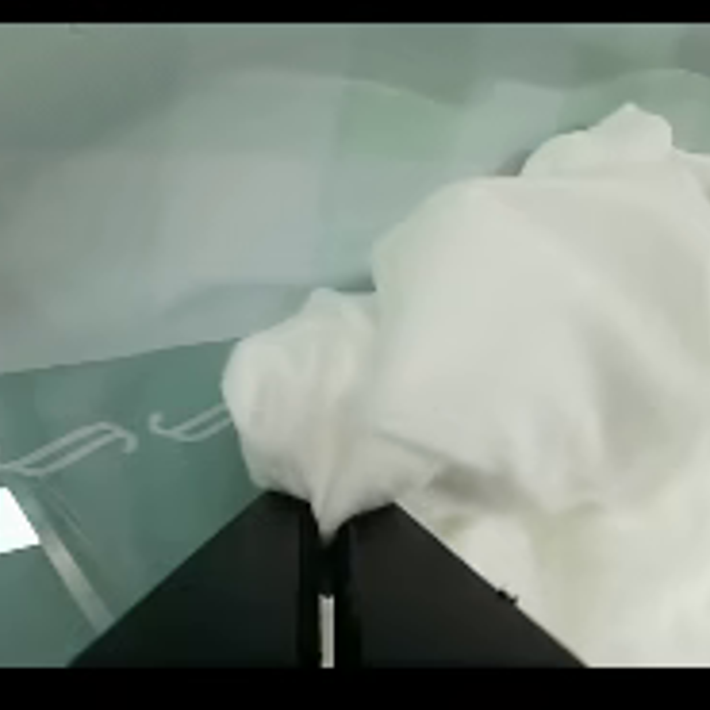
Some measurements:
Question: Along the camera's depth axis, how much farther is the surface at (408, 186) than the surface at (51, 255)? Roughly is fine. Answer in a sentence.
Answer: The surface at (408, 186) is 2 inches farther back.

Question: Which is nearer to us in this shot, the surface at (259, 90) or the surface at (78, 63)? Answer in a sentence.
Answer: The surface at (78, 63) is closest.

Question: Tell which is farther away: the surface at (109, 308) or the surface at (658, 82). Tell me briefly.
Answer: Farther: the surface at (658, 82)

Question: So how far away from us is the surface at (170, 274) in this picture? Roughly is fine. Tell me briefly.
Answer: 7 inches.

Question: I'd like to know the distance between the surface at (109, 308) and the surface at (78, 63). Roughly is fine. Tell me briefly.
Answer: roughly 2 inches

